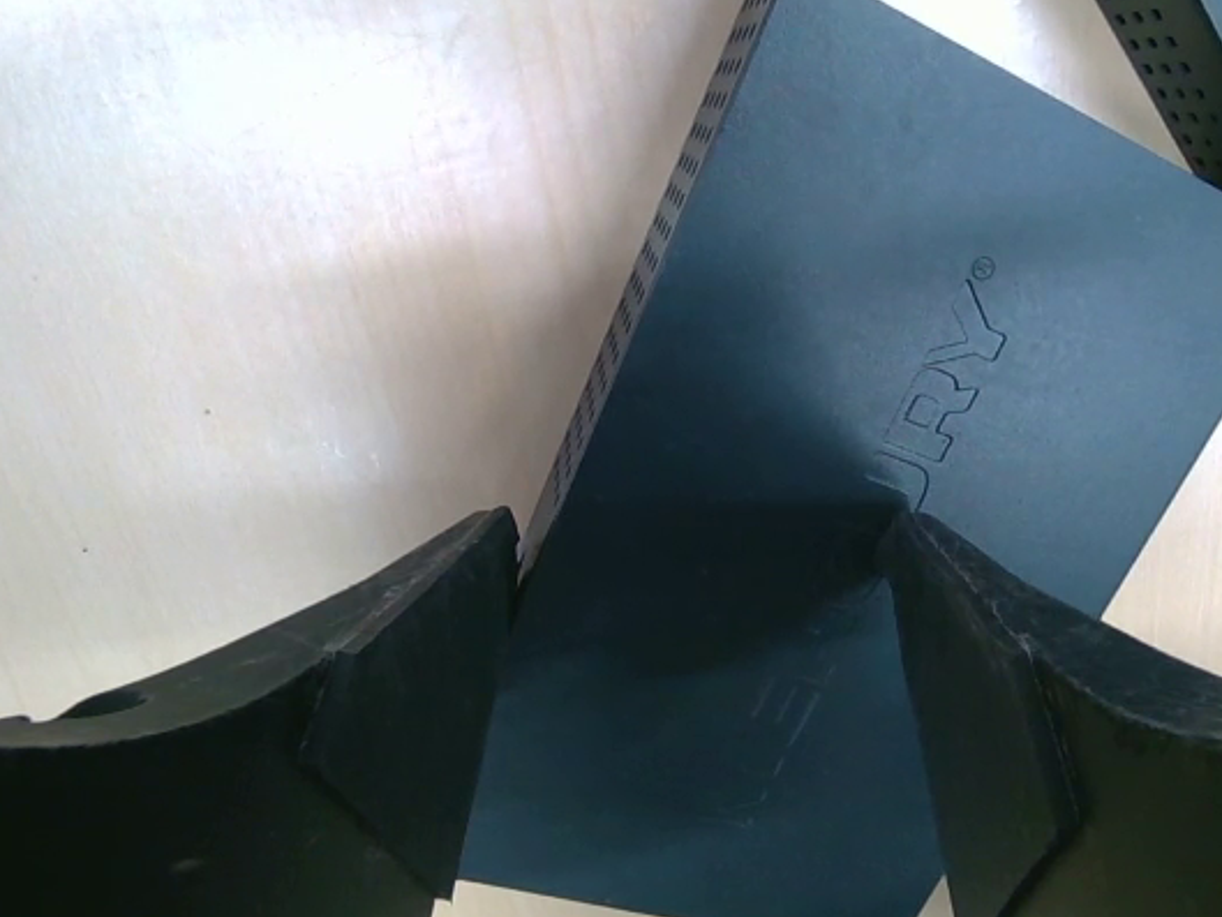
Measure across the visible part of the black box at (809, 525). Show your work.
Real size ~ 15.3 cm
Edge pixels: (601, 901), (1047, 98)
Size in the image = sqrt((1047 - 601)**2 + (901 - 98)**2) = 919 px
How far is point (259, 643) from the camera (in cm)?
9.0
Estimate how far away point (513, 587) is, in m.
0.14
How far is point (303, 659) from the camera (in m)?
0.08
